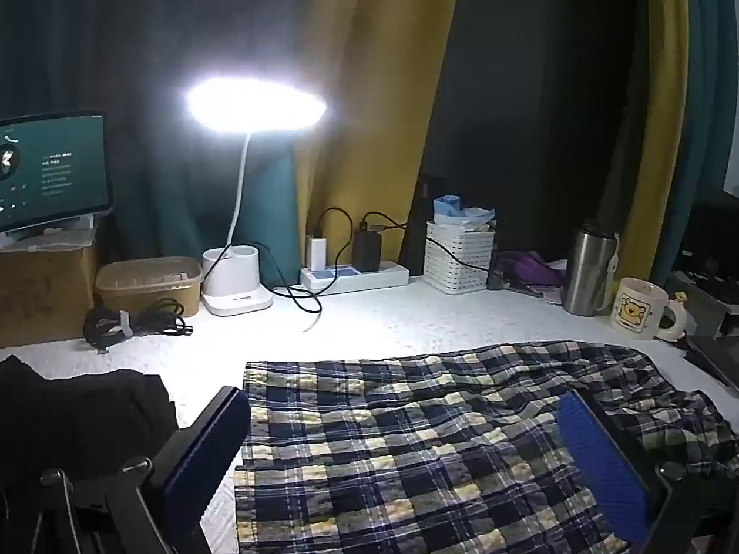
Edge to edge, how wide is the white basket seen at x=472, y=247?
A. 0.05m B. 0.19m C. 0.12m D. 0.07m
C. 0.12m
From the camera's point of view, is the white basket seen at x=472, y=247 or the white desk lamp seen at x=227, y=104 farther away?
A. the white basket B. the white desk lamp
A. the white basket
